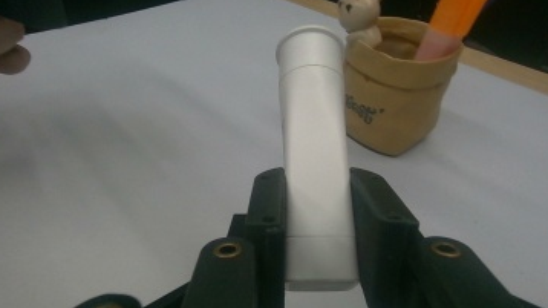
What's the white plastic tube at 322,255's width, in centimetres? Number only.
1.6
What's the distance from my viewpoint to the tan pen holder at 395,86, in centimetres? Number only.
21.6
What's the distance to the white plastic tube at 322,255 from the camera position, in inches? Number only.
3.0
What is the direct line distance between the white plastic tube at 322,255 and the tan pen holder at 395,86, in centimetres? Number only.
17.1
